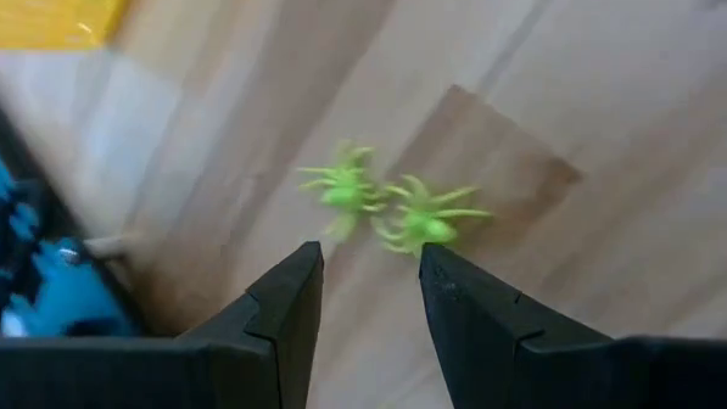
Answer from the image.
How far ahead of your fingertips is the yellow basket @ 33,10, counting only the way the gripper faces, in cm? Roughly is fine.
8 cm
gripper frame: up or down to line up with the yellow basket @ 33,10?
up
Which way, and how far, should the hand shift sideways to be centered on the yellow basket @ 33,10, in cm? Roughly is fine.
left 14 cm
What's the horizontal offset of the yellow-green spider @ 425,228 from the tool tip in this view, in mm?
right 17 mm
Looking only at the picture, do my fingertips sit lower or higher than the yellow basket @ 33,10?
lower
